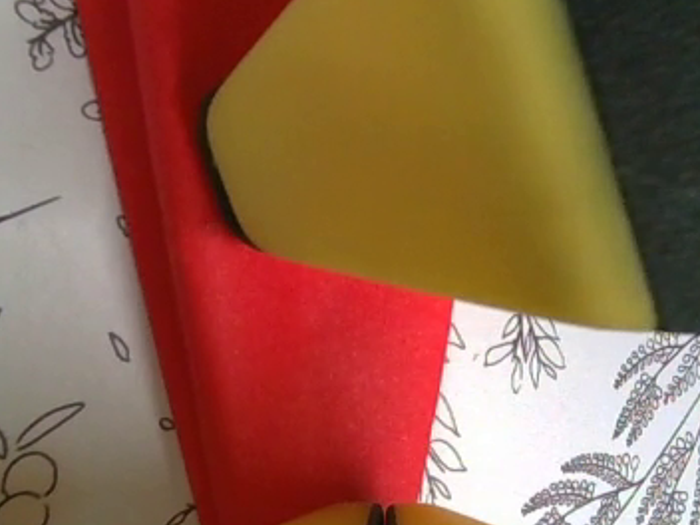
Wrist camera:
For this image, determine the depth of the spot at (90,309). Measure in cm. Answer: 7.9 cm
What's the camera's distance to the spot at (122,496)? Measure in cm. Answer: 8.1 cm
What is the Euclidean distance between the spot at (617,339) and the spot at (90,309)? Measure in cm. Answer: 8.1 cm
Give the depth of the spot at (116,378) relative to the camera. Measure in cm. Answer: 8.0 cm
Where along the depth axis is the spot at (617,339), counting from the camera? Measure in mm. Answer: 121 mm
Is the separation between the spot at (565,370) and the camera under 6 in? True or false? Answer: True
